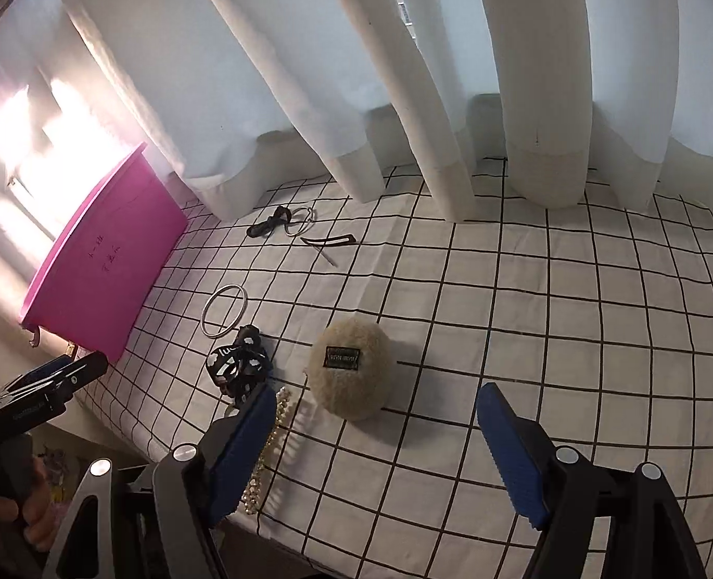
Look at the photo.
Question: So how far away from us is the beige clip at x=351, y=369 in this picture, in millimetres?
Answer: Roughly 213 millimetres from the viewpoint.

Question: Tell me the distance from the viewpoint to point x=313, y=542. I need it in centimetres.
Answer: 18.4 centimetres, roughly.

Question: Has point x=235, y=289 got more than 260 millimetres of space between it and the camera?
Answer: yes

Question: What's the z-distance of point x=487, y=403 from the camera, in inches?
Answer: About 3.8 inches from the camera.

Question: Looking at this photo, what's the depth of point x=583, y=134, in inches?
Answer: Point x=583, y=134 sits about 7.9 inches away.

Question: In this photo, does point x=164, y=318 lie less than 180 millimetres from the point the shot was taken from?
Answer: no

